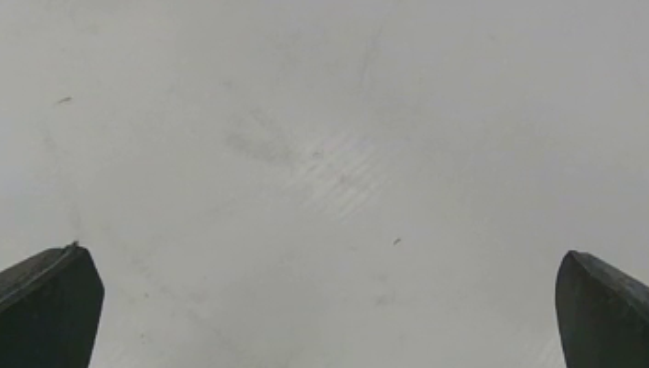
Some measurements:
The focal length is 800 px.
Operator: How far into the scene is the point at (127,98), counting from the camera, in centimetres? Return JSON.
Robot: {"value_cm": 38.5}
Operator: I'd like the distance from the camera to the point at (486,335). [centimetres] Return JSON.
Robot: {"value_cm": 37.4}
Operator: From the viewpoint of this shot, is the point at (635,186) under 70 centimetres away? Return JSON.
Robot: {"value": true}
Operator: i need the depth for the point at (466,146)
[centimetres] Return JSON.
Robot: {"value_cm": 41.7}
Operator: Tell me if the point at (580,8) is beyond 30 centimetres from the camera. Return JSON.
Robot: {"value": true}
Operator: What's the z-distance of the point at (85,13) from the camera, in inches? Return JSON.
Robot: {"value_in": 15.8}
